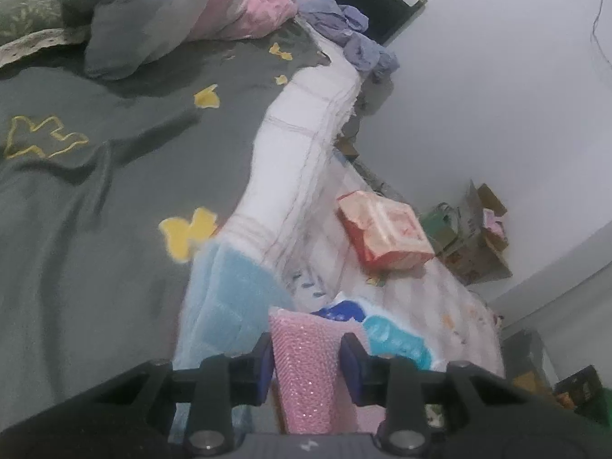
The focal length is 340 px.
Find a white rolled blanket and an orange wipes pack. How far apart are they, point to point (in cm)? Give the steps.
White rolled blanket: at (295, 152), depth ≈ 39.8 cm
Orange wipes pack: at (384, 231), depth ≈ 46.2 cm
Gap across the image ≈ 15.2 cm
Depth gap = 46.2 - 39.8 = 6.4 cm
Total distance = √(gap across the image² + depth gap²) = √(15.2² + 6.4²) = 16.5 cm
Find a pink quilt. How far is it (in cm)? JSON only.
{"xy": [236, 11], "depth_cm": 49.1}
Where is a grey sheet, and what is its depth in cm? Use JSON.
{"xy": [54, 224], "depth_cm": 17.1}
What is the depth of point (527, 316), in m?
1.673
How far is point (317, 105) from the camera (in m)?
0.577
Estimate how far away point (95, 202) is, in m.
0.203
